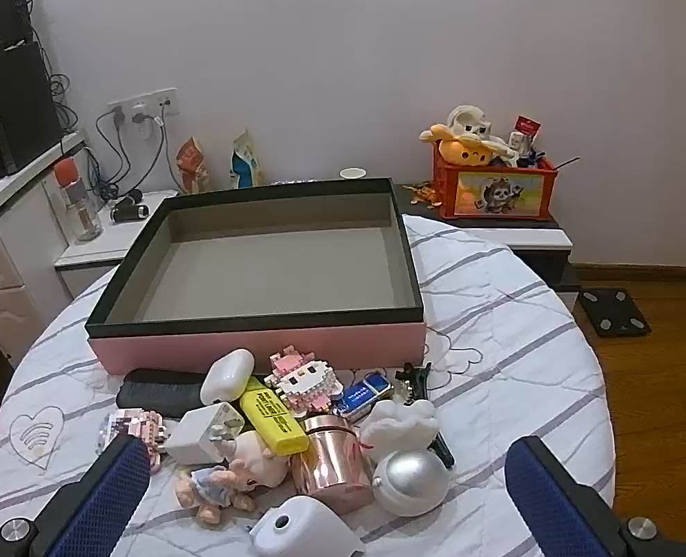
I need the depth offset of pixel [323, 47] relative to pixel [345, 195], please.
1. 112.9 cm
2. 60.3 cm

2

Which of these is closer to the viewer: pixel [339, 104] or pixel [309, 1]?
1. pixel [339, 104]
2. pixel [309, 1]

2

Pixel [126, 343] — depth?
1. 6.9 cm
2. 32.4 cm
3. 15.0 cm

2

